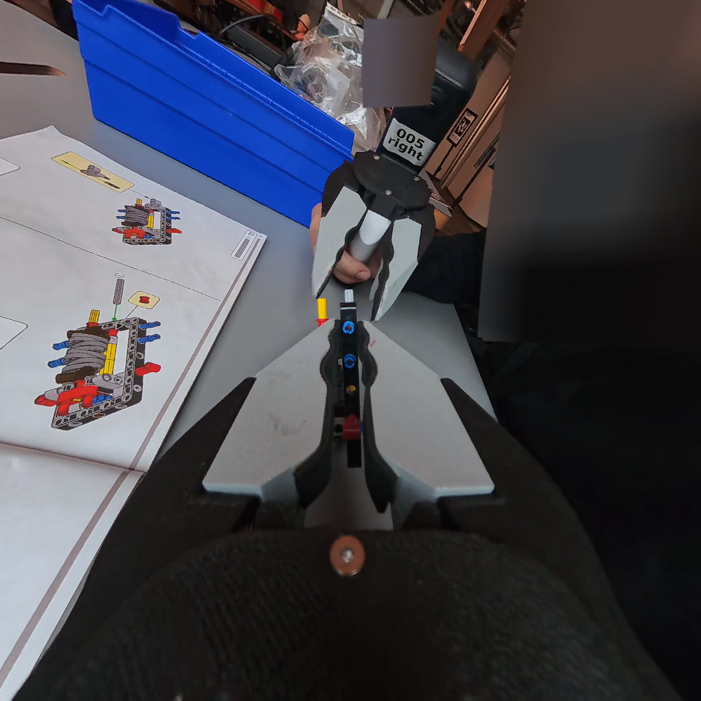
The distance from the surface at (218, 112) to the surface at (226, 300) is 229 millimetres.
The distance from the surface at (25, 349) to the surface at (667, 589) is 389 millimetres.
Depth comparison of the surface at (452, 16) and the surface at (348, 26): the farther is the surface at (452, 16).
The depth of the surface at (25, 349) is 139 millimetres.
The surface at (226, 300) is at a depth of 226 millimetres.
